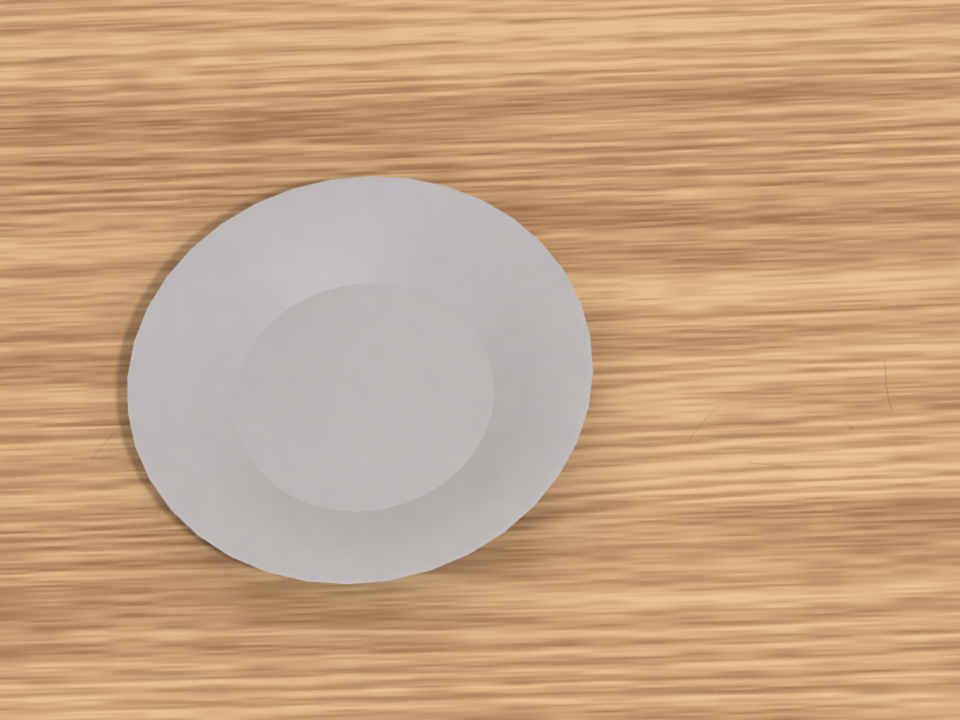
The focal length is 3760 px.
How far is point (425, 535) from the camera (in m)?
1.335
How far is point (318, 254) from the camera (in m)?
1.401
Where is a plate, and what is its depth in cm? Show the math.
Position in the image: (359, 380)
Edges: (133, 436), (586, 323)
Size in the image = sqrt((586 - 133)^2 + (436 - 323)^2) = 467 px
True size ≈ 16.9 cm
Depth = focal length * true size / size in the image = 3760 * 16.9 / 467 = 136.1 cm
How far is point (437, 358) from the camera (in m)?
1.382
